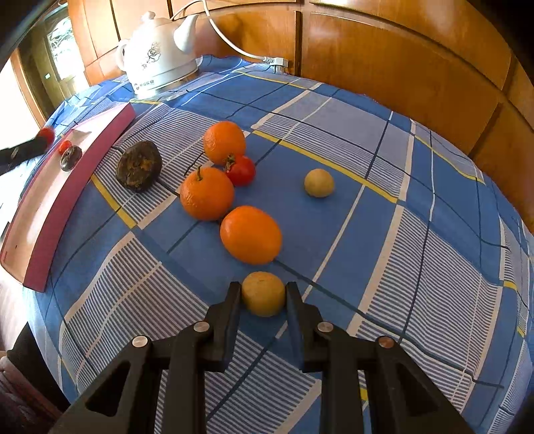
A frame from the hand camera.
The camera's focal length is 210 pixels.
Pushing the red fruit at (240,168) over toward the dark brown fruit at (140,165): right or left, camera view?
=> Left
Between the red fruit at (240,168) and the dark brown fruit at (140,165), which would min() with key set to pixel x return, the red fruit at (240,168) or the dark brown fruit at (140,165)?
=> The dark brown fruit
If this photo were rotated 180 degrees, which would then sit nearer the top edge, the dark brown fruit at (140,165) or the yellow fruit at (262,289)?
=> The yellow fruit
